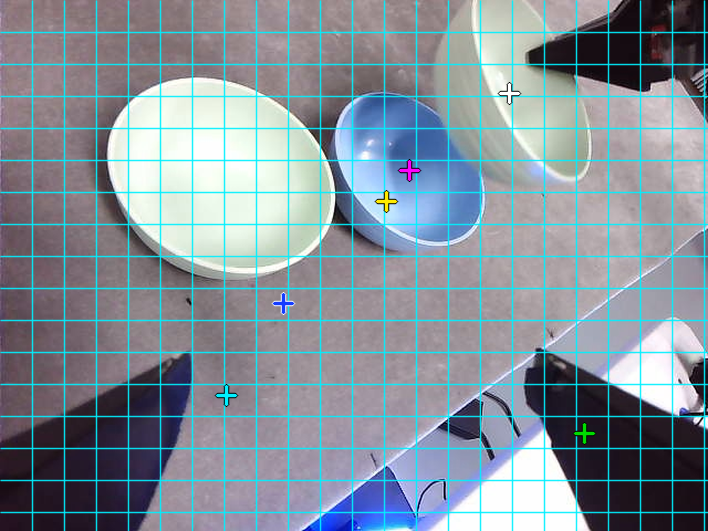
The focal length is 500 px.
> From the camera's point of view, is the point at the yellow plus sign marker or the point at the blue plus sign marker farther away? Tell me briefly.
The point at the yellow plus sign marker, by depth.
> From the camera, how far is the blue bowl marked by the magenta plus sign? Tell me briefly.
That's 44.2cm.
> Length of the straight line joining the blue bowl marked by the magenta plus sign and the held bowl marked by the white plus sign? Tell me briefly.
About 10.1cm apart.
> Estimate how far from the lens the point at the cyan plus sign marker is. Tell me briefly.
Approximately 30.8cm.
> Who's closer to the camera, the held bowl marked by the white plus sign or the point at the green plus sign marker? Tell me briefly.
The point at the green plus sign marker is nearer.
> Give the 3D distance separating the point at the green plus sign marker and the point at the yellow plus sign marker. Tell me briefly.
33.5cm or so.
